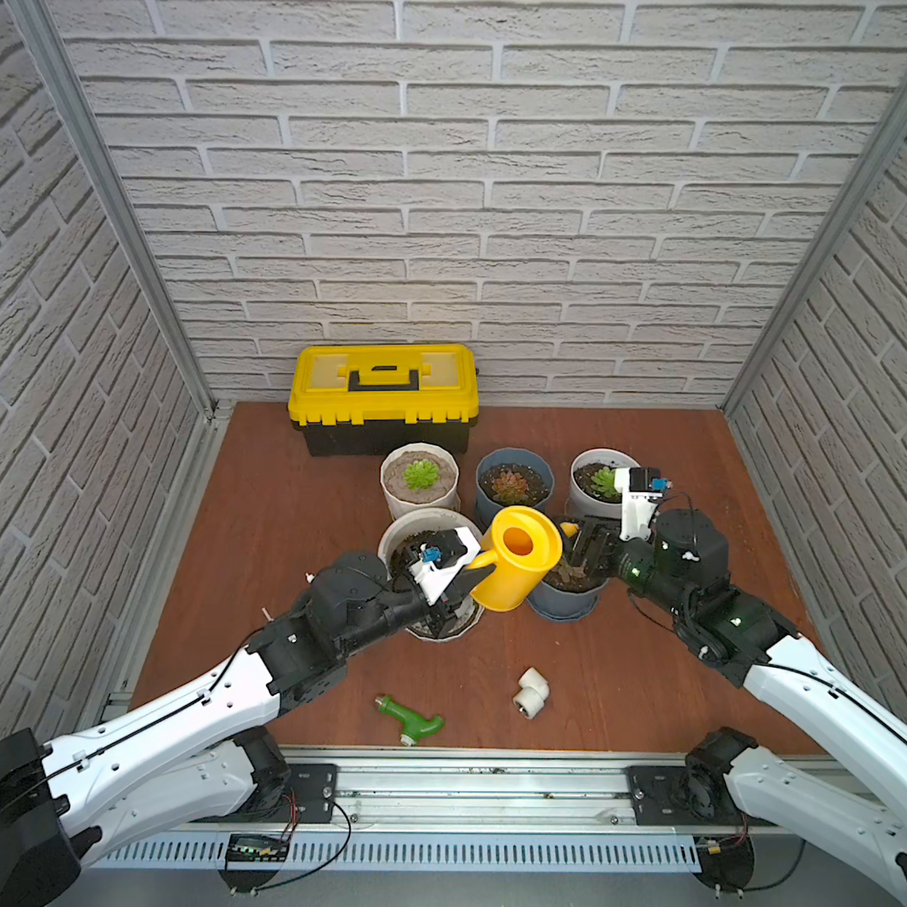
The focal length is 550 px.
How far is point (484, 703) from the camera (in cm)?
83.9
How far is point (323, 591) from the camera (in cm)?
51.9
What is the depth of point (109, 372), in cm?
90.3
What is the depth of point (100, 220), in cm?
88.2
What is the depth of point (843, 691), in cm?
48.7
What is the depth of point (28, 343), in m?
0.717
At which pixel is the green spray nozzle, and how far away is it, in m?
(414, 728), 0.799 m
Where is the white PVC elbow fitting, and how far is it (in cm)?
(533, 690), 82.1 cm
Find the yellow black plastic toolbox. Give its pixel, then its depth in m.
(347, 400), 1.017 m
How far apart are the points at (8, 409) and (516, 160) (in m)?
0.797
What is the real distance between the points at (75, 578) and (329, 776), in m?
0.481
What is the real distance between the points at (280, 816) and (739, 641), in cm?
61.9
